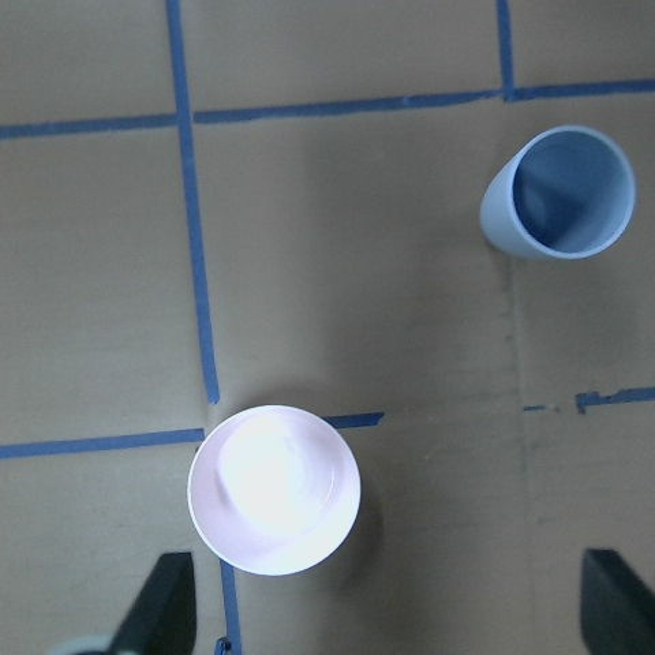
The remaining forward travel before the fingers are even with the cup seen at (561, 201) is 30.3 cm.
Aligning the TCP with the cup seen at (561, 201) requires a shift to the right.
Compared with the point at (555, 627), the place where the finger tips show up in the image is higher.
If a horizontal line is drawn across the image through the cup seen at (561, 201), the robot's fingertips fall below it.
